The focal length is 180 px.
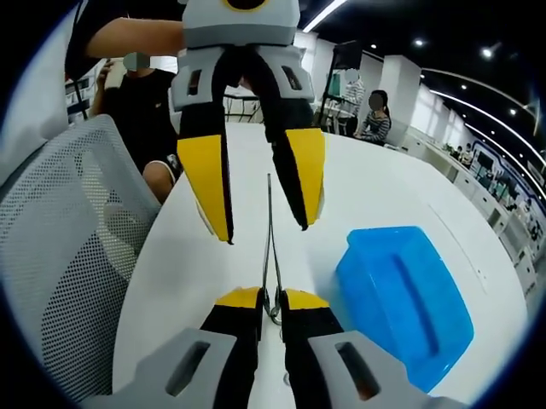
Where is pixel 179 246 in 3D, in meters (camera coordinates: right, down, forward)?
(-0.102, 0.042, 0.172)

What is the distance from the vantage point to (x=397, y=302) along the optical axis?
0.468ft

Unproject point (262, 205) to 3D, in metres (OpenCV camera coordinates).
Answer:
(-0.017, -0.003, 0.246)

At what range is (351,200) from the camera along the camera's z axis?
28.9 cm

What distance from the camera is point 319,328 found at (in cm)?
6.3

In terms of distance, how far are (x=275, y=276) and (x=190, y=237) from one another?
0.102m

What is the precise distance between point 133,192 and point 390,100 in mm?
4381

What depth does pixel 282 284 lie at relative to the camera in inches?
6.29

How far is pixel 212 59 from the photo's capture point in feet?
0.244

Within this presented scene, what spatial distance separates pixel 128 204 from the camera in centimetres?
17.2

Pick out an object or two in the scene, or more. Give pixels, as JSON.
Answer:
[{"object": "tweezers", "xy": [269, 229]}]

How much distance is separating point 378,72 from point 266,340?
5.195 meters

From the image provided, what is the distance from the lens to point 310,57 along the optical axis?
3009 mm

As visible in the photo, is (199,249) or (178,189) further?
(178,189)

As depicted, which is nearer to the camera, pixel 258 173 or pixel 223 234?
pixel 223 234

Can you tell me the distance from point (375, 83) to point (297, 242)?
4992mm

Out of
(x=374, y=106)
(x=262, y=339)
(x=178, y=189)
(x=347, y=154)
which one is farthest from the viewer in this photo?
(x=374, y=106)

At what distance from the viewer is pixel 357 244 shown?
0.141m
